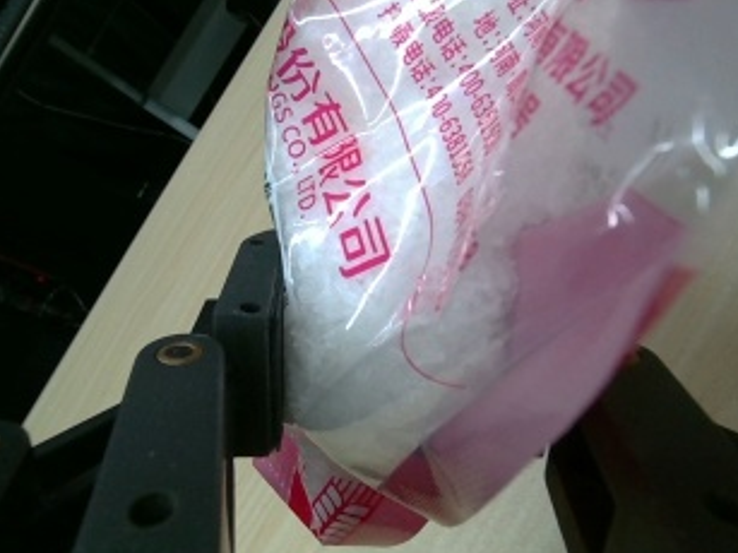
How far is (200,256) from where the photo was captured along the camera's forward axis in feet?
1.154

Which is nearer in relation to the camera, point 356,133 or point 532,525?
point 356,133

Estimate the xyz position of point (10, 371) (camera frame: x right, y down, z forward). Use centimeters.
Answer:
(-88.8, 23.6, 123.4)

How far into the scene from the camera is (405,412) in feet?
0.229

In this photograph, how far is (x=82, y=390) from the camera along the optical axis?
15.37 inches

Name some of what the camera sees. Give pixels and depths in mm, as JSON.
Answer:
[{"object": "bulging bag", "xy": [453, 203], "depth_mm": 69}]

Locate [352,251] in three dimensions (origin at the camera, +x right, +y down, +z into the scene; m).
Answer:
(-0.003, -0.004, 0.076)

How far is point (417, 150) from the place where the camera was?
0.240 ft

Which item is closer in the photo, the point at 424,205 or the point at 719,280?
the point at 424,205

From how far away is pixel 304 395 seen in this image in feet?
0.256

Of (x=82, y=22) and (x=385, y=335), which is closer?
(x=385, y=335)

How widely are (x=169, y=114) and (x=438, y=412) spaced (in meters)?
1.668

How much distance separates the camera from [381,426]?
0.234 feet

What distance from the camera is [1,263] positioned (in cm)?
160.1

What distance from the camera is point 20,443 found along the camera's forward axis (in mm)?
57

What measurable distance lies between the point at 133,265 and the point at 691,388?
0.399m

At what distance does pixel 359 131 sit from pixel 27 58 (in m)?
1.157

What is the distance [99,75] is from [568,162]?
63.42 inches
